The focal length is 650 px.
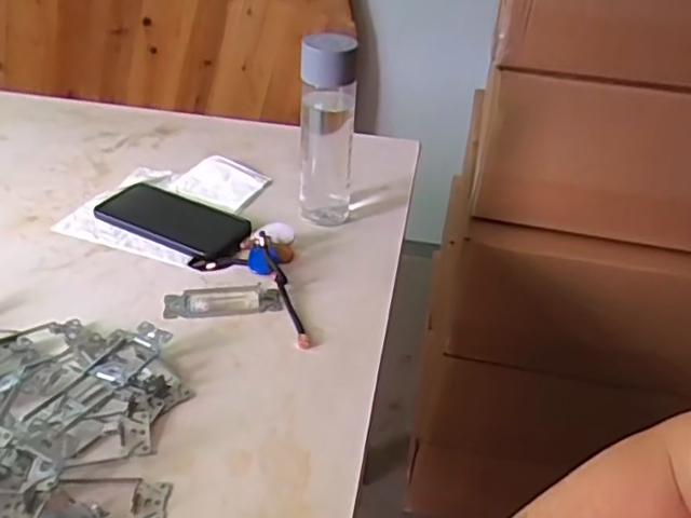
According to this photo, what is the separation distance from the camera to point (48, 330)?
542mm

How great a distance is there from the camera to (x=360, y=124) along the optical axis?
2.019m

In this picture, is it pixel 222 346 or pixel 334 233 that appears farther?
pixel 334 233

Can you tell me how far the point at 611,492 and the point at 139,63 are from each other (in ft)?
4.619

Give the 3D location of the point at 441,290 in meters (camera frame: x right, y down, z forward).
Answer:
(0.189, 0.063, 1.289)

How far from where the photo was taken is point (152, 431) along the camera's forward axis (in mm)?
484

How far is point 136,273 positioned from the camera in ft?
2.109

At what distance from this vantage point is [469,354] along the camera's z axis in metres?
1.034

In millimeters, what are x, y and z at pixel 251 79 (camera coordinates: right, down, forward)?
(-226, -429, 1556)

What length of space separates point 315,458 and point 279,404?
0.062 meters

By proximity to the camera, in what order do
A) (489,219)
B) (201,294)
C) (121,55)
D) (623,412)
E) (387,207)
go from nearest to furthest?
1. (201,294)
2. (387,207)
3. (489,219)
4. (623,412)
5. (121,55)

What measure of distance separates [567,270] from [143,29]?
1051 millimetres

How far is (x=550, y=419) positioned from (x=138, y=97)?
3.853 feet

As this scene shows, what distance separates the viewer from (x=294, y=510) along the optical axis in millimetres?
439

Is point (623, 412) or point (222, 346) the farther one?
point (623, 412)

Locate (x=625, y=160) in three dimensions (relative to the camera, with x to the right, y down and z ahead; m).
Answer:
(0.342, -0.121, 0.796)

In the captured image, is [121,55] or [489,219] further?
[121,55]

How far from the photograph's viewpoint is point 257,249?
65.1 centimetres

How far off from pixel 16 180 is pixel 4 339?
0.295 metres

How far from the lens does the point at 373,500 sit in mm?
1286

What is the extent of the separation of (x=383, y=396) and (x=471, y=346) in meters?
0.514

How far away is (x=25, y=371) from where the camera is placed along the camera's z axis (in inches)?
20.20

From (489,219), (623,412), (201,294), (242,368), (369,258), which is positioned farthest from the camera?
(623,412)
